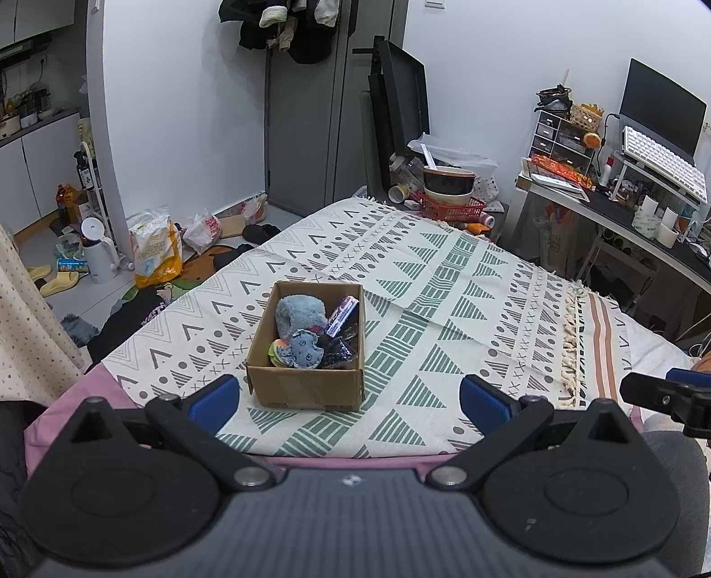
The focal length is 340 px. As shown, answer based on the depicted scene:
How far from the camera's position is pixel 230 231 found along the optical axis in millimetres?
1608

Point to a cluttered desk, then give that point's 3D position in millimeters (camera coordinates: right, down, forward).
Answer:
(626, 212), at (793, -228, 732)

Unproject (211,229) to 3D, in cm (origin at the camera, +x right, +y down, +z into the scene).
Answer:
(-67.5, -28.2, 146.9)

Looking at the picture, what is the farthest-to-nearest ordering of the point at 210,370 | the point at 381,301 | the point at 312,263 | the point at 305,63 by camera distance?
the point at 305,63, the point at 312,263, the point at 381,301, the point at 210,370

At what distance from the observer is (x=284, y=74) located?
4.716 feet

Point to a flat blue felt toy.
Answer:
[304,353]

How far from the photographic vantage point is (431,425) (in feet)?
1.46

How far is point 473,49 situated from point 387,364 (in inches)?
45.72

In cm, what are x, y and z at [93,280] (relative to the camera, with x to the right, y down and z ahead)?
(-121.9, -4.9, 122.1)

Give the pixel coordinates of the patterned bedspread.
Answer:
(445,285)

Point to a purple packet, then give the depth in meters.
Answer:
(343, 310), 0.520 meters

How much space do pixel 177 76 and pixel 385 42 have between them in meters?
0.89

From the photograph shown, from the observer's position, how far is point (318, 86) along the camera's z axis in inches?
54.56

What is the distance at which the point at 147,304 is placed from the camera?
1011mm

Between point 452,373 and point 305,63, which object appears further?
point 305,63

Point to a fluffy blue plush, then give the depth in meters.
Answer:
(297, 314), 0.504 meters

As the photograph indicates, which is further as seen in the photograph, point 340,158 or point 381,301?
point 340,158

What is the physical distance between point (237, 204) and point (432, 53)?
1.24 meters

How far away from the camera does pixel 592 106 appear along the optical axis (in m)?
0.79

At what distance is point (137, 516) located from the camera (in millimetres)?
40

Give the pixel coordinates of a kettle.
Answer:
(98, 258)

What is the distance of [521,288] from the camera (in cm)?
72.8

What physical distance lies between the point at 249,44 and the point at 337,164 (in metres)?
0.76
